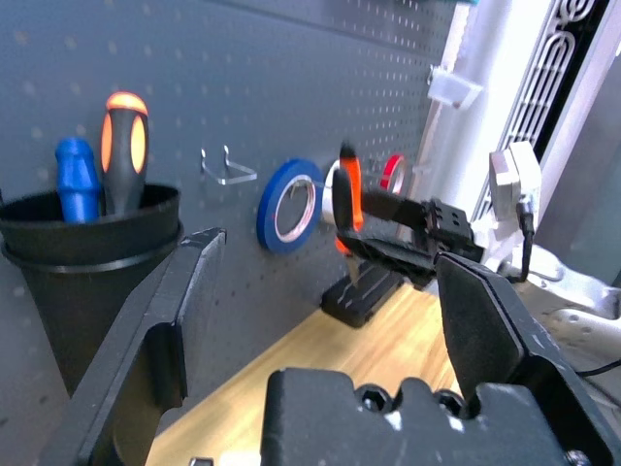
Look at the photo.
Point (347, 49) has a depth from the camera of 0.46 m.
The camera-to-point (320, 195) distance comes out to 0.49 m.
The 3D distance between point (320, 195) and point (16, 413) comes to 0.36 m.
